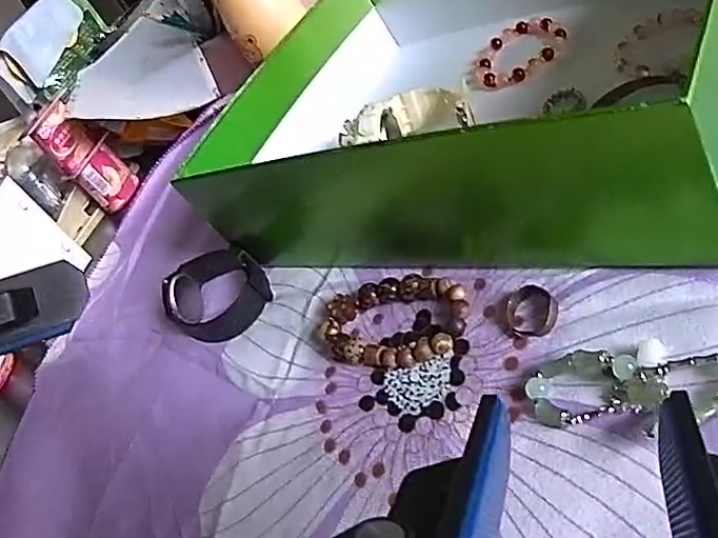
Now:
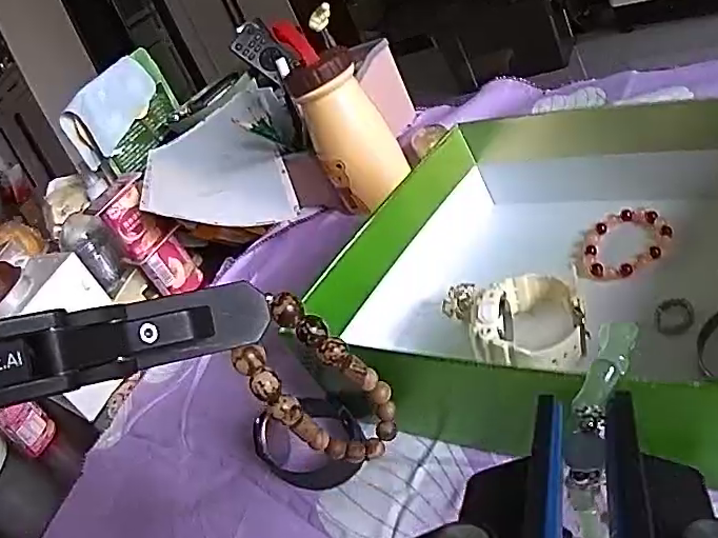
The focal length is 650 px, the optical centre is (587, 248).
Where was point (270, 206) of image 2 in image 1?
[190, 94]
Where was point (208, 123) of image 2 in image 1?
[131, 32]
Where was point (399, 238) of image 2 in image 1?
[295, 81]
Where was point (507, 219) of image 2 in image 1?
[411, 56]
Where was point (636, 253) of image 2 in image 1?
[528, 57]
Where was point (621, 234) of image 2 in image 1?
[516, 45]
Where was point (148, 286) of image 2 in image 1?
[88, 200]
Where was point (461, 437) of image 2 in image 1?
[353, 259]
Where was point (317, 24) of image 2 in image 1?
out of view
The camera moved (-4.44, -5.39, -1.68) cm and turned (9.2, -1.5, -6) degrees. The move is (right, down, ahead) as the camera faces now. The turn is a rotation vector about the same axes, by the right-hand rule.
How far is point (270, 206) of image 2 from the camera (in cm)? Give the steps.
In image 1: (190, 94)
Lens distortion: too large to triangulate
Estimated depth ≈ 52.8 cm
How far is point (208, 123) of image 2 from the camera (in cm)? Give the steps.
In image 1: (131, 32)
Lens distortion: too large to triangulate
Estimated depth ≈ 59.8 cm
